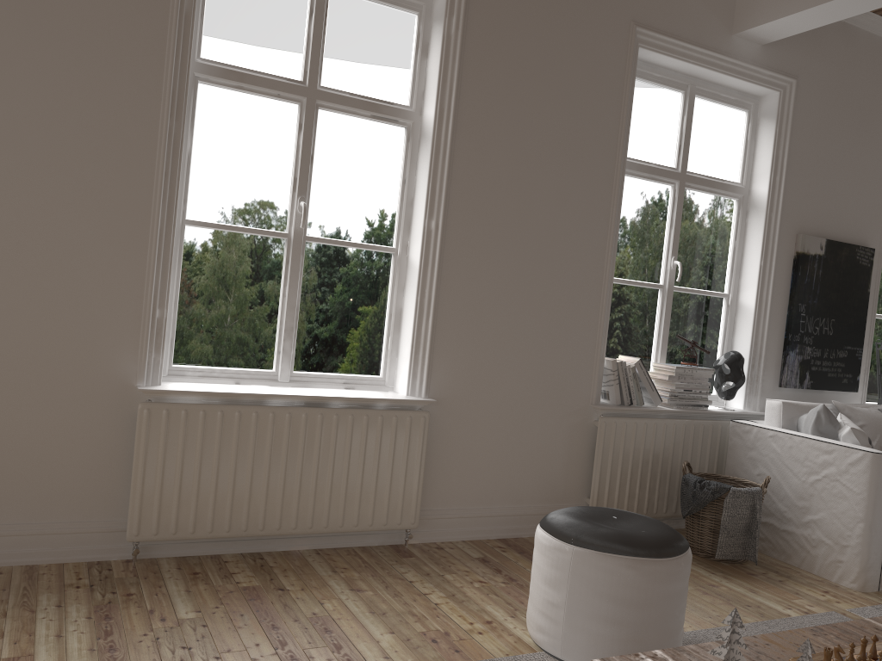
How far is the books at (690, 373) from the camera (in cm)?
425.0
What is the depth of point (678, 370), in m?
4.240
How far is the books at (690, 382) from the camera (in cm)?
426.8
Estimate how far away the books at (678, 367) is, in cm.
423.6
